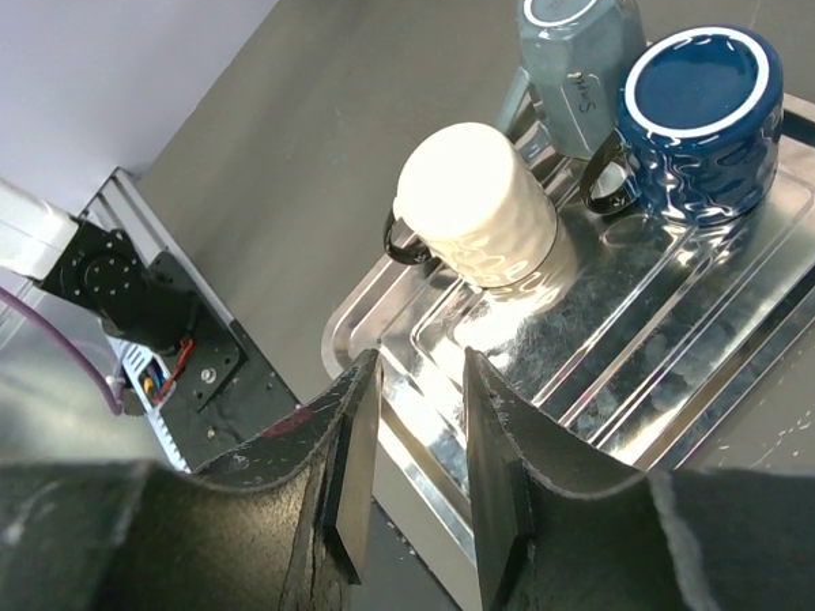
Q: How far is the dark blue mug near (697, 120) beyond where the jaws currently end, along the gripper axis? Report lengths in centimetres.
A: 16.3
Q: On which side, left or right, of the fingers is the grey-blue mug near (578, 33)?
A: right
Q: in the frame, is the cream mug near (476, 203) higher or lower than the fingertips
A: Higher
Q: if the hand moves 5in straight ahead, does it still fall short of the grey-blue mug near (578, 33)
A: Yes
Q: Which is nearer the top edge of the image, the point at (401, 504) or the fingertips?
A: The fingertips
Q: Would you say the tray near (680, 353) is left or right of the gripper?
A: right
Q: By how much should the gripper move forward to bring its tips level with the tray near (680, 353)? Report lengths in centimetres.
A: 9.5
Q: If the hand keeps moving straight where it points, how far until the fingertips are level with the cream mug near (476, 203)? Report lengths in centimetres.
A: 16.4
